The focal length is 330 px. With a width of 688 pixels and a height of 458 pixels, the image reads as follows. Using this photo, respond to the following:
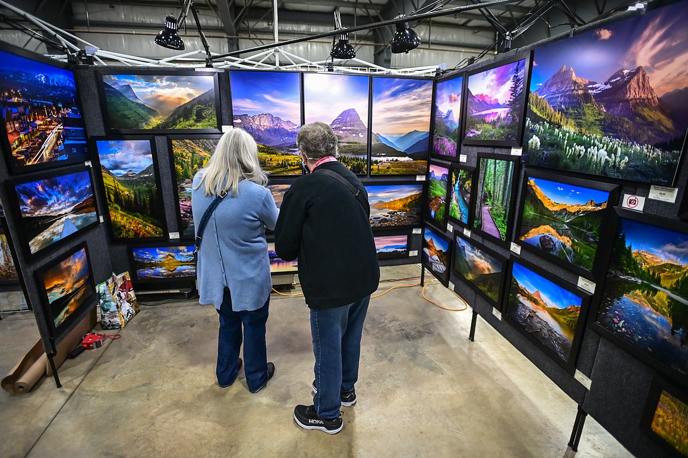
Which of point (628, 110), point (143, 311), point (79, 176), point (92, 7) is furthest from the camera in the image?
point (92, 7)

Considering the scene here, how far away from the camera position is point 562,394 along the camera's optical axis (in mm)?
2102

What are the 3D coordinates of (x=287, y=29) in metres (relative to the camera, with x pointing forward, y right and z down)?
(6.04, -1.02, -3.60)

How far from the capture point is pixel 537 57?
5.94 ft

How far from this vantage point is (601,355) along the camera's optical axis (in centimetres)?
155

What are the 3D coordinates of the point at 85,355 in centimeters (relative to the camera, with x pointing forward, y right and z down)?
(240, -186, 91)

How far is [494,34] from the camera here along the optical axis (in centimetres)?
693

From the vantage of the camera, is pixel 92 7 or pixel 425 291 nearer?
pixel 425 291

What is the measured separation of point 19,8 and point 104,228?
4.05 m

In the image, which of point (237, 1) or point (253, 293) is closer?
point (253, 293)

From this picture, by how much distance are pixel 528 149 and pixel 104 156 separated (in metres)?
3.12

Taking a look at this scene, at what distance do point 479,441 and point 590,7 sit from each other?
645cm

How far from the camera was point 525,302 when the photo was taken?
200cm

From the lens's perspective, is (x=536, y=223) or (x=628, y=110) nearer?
(x=628, y=110)

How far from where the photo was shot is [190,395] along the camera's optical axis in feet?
6.69

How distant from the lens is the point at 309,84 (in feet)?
9.64

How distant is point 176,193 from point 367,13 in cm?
510

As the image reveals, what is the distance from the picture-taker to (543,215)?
1.81 m

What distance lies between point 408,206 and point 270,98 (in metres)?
1.64

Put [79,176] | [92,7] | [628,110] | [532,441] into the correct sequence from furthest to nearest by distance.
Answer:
1. [92,7]
2. [79,176]
3. [532,441]
4. [628,110]

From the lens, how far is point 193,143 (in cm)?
283

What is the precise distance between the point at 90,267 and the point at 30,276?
0.60 m

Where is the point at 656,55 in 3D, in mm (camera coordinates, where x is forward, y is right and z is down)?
(1239, 1155, -641)
